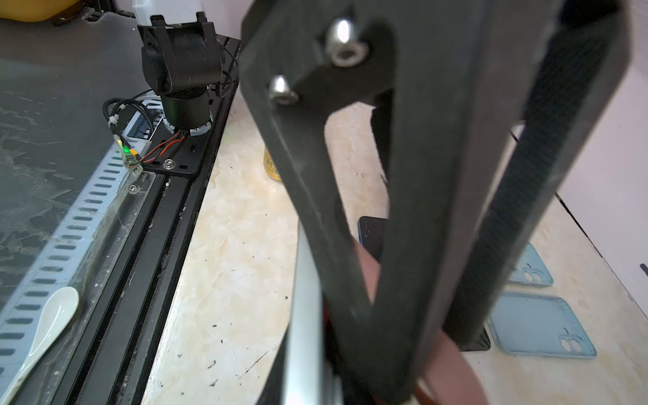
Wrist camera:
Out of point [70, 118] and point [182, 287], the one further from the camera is point [70, 118].
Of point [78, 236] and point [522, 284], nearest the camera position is point [78, 236].
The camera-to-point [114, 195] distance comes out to 0.29 meters.
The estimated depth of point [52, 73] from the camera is 0.36 meters.
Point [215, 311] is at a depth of 0.26 meters.
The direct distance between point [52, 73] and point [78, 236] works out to 0.30 meters.
